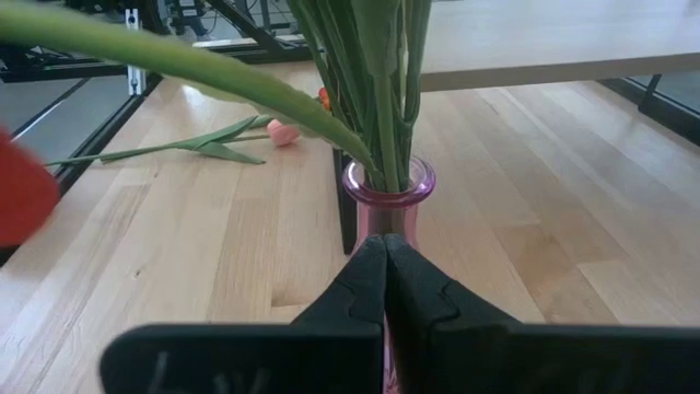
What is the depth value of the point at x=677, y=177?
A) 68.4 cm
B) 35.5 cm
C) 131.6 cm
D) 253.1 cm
B
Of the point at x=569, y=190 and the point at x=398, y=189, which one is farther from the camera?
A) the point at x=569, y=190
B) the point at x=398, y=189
A
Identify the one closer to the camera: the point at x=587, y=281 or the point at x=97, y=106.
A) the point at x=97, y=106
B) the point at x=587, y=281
B
